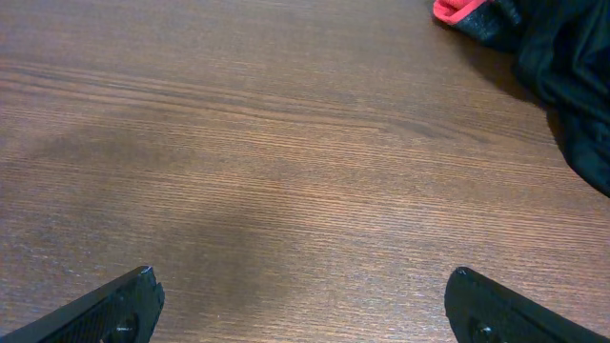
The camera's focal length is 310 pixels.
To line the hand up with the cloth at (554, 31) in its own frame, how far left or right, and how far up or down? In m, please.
0.226m to the right, 0.070m up

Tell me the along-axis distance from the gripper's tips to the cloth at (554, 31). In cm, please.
about 23.4cm

